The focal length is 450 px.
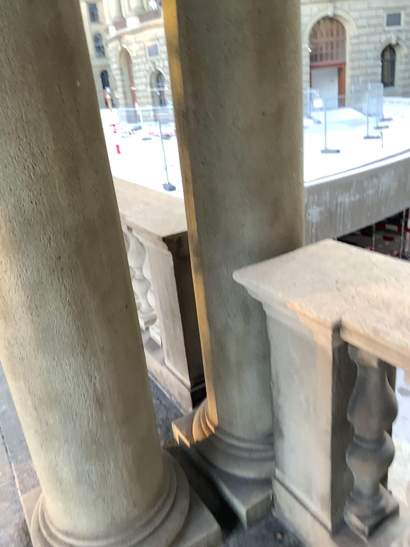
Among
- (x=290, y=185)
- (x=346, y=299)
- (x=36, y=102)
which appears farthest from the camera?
(x=290, y=185)

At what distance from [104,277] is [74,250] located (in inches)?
5.0

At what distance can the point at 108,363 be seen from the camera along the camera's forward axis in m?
1.27

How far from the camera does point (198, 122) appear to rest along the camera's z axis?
134 cm

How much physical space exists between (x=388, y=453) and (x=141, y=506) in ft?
2.62

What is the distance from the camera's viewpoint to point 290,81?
1.32m

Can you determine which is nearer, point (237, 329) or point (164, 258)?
point (237, 329)

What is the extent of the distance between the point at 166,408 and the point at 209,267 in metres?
1.05

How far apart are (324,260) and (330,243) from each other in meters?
0.13

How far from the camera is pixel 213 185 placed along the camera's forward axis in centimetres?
140

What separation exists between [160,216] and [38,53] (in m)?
1.07

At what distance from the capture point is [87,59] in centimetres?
108

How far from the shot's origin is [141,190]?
2227 millimetres

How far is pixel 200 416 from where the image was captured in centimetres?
191

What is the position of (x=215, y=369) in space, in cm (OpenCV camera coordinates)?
(5, 40, 176)

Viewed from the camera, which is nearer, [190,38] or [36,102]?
[36,102]

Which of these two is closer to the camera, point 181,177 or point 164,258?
point 181,177

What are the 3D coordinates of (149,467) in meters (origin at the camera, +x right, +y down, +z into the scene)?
(-0.18, 0.66, 1.49)

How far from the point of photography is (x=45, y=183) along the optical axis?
1045mm

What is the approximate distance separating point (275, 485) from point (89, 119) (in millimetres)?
1374

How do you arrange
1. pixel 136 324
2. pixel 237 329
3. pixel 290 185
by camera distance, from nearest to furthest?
1. pixel 136 324
2. pixel 290 185
3. pixel 237 329

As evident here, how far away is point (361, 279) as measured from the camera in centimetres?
117

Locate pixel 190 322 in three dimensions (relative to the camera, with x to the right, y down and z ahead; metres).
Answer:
(-0.06, 0.23, 1.93)
